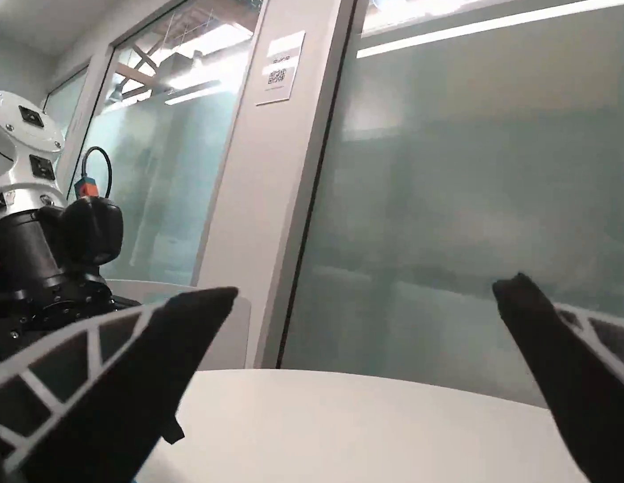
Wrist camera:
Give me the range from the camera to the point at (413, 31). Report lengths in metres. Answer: 1.268 metres
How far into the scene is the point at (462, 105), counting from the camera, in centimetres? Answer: 109.4 centimetres
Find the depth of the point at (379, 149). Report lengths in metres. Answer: 1.281 metres
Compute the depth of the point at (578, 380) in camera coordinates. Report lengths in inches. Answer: 3.0 inches
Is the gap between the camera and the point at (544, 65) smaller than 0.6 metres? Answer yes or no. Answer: no
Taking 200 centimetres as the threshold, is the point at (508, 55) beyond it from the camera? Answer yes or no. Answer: no
